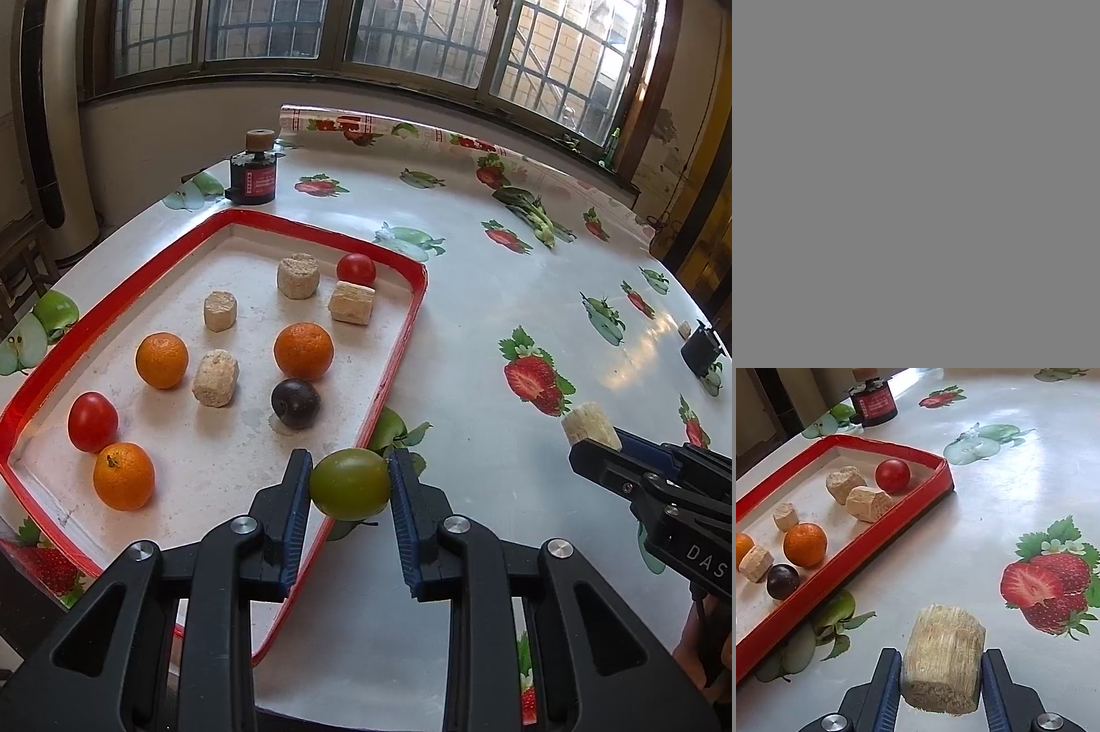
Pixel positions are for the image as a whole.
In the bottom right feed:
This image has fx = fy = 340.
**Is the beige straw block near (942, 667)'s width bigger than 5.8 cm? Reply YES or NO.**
NO

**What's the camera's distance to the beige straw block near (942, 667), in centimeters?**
It's 10.9 cm away.

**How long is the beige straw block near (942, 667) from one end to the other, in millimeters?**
It's about 40 mm long.

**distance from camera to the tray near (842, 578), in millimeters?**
Maybe 232 mm.

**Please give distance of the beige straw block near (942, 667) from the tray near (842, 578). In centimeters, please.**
My estimate is 14.3 cm.

